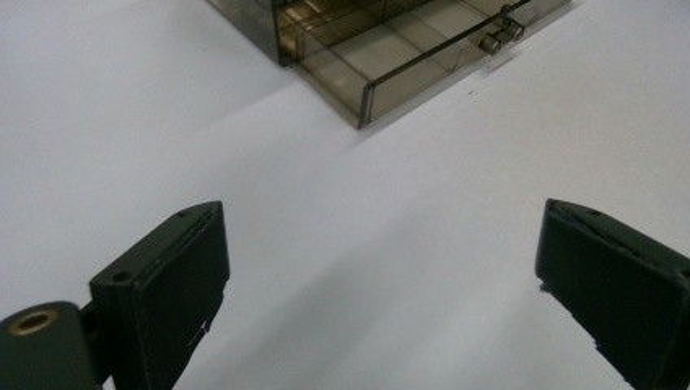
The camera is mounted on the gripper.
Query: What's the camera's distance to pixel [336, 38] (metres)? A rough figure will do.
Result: 0.24 metres
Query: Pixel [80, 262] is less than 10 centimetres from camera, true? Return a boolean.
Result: False
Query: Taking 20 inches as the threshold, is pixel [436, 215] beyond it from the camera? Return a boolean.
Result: False
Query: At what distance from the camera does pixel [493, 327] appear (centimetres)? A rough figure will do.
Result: 14 centimetres
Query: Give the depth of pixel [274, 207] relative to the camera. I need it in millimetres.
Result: 167 millimetres
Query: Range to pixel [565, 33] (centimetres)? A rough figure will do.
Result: 26 centimetres
